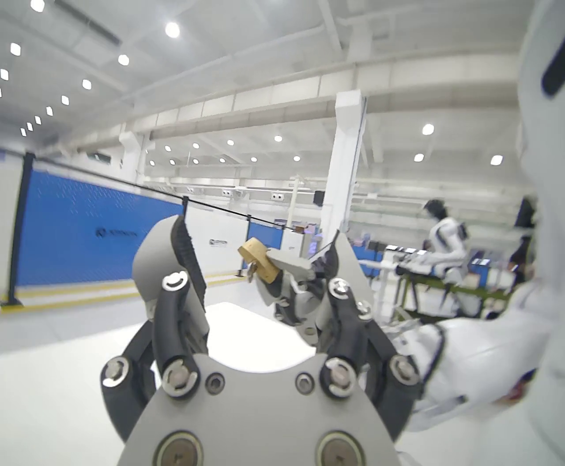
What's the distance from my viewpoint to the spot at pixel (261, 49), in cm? 692.5 cm
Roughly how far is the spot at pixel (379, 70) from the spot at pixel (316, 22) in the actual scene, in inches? 92.7 in
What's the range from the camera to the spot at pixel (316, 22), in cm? 583.2 cm
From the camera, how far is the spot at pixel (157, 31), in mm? 6497 mm
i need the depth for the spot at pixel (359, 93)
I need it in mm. 5944 mm
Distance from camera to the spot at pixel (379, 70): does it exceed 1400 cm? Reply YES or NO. NO
